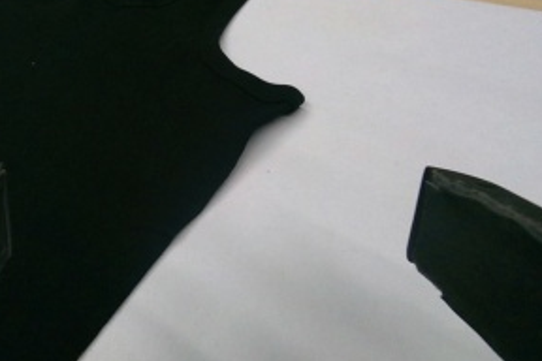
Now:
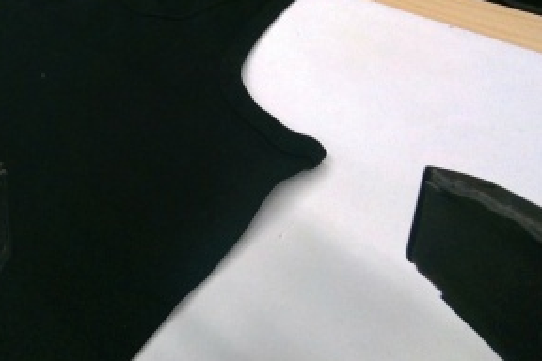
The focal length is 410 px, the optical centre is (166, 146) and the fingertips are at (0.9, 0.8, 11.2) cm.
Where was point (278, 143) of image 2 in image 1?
[258, 94]
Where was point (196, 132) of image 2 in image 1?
[181, 93]
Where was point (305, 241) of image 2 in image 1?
[291, 172]
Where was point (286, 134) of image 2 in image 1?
[266, 87]
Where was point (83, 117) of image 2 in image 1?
[74, 93]
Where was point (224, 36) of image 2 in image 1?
[201, 15]
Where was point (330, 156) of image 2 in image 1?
[307, 102]
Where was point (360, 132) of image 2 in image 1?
[334, 79]
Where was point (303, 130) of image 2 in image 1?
[282, 81]
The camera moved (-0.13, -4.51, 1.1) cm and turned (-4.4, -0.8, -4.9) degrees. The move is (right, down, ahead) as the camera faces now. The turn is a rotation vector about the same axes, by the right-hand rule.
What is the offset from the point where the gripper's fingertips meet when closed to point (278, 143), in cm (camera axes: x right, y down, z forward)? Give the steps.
Same point in image 1: (258, 94)
Lens distortion: small
Corrected for the turn = (258, 94) rotated by (4.4, 0.8, 4.9) degrees = (271, 70)
Parallax in y = 70 - 143 = -73 px
Pixels from centre = 70 - 146 = -76 px
Depth = (focal length · move down - pixels from centre · move ahead) / parallax = (410 · (-4.51) - (-76) · 1.1) / (-73) = (-1849.1 - (-83.6)) / (-73) = -1765.5 / (-73) = 24.2 cm
Right of the camera = (x - centre x) · depth / focal length = (278 - 166) · 24.2 / 410 = 6.6 cm
Down from the camera = (y - centre y) · depth / focal length = (143 - 146) · 24.2 / 410 = -0.2 cm
From the fingertips = (right, down, depth) - fingertips = (6.6, -0.2, 24.2) - (0.9, 0.8, 11.2) = (5.7, -1.0, 13.0) cm
Between the fingers? no
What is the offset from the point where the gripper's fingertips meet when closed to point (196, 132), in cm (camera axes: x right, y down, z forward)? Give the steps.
Same point in image 1: (181, 93)
Lens distortion: small
Corrected for the turn = (181, 93) rotated by (4.4, 0.8, 4.9) degrees = (193, 62)
Parallax in y = 62 - 132 = -70 px
Pixels from centre = 62 - 146 = -84 px
Depth = (focal length · move down - pixels from centre · move ahead) / parallax = (410 · (-4.51) - (-84) · 1.1) / (-70) = (-1849.1 - (-92.4)) / (-70) = -1756.7 / (-70) = 25.1 cm
Right of the camera = (x - centre x) · depth / focal length = (196 - 166) · 25.1 / 410 = 1.8 cm
Down from the camera = (y - centre y) · depth / focal length = (132 - 146) · 25.1 / 410 = -0.9 cm
From the fingertips = (right, down, depth) - fingertips = (1.8, -0.9, 25.1) - (0.9, 0.8, 11.2) = (0.9, -1.7, 13.9) cm
Between the fingers? no
